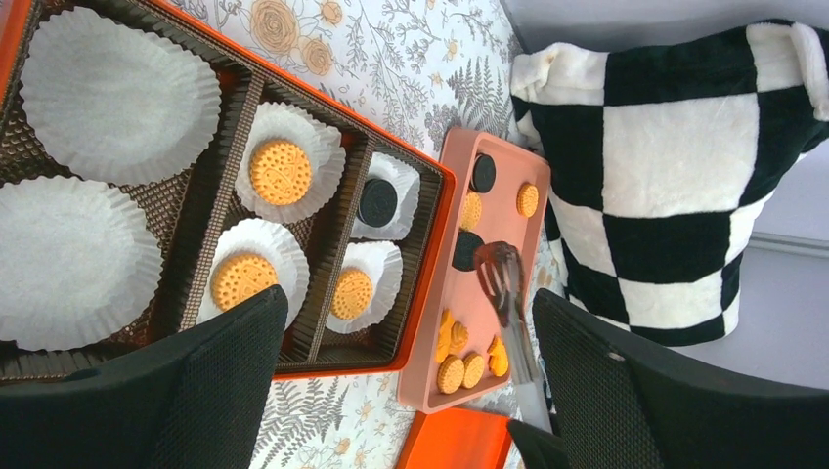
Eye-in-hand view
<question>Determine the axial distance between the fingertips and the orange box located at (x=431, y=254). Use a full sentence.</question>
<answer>Looking down the gripper's axis, the fingertips are behind the orange box located at (x=431, y=254) by 17.3 centimetres.</answer>
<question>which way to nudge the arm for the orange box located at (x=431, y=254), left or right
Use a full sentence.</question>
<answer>To bring the tool in line with the orange box located at (x=431, y=254), nudge it right.</answer>
